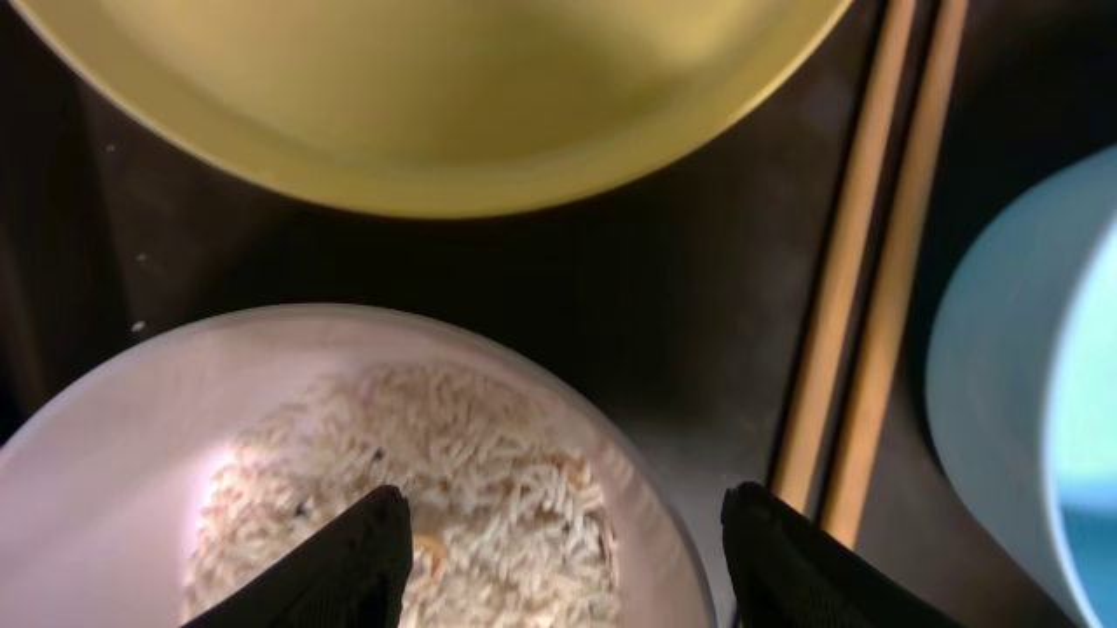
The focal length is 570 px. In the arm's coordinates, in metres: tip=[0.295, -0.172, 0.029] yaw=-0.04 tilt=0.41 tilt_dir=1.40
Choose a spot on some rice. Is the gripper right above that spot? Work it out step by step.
Rice: pixel (428, 428)
Going straight down, the gripper lands at: (550, 460)
Offset right in the image ≈ -0.027 m
Offset up in the image ≈ 0.007 m
Image right, in the arm's axes = (cos(yaw), sin(yaw)) = (cos(-0.04), sin(-0.04)) = (0.999, -0.040)
Image up, in the arm's axes = (-sin(yaw), cos(yaw)) = (0.040, 0.999)
Move = offset right * image right + offset up * image up = -0.027 * (0.999, -0.040) + 0.007 * (0.040, 0.999) = (-0.027, 0.008) m
Target = tip + move = (0.295, -0.172) + (-0.027, 0.008) = (0.268, -0.164) m
Length of the move = sqrt((-0.027)^2 + 0.008^2) = 0.028 m
Lined up (within 0.02 m)? 0.028 >= 0.02, so no
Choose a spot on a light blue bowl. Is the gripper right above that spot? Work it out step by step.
Light blue bowl: pixel (1021, 360)
Going straight down, the gripper lands at: (550, 460)
Offset right in the image ≈ 0.076 m
Offset up in the image ≈ 0.028 m
Image right, in the arm's axes = (cos(yaw), sin(yaw)) = (cos(-0.04), sin(-0.04)) = (0.999, -0.040)
Image up, in the arm's axes = (-sin(yaw), cos(yaw)) = (0.040, 0.999)
Move = offset right * image right + offset up * image up = 0.076 * (0.999, -0.040) + 0.028 * (0.040, 0.999) = (0.077, 0.025) m
Target = tip + move = (0.295, -0.172) + (0.077, 0.025) = (0.372, -0.147) m
Length of the move = sqrt(0.077^2 + 0.025^2) = 0.081 m
Lined up (within 0.02 m)? 0.081 >= 0.02, so no
